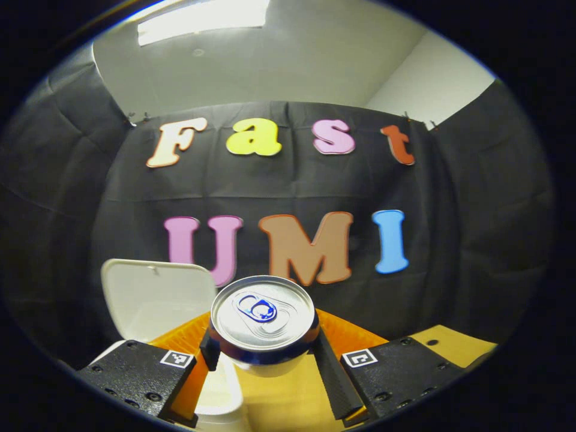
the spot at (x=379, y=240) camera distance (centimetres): 64
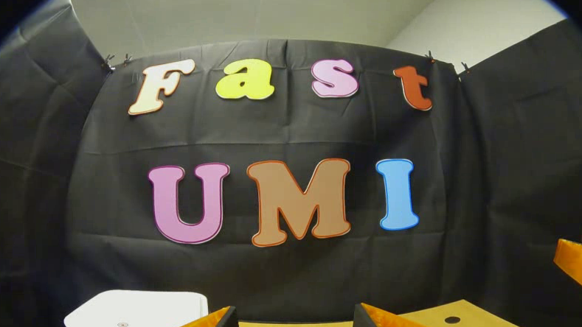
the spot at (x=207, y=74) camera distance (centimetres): 86
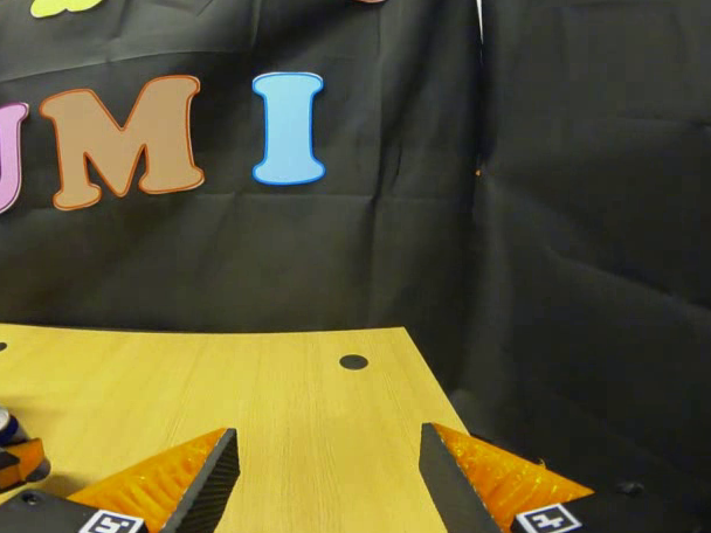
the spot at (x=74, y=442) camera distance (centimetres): 38
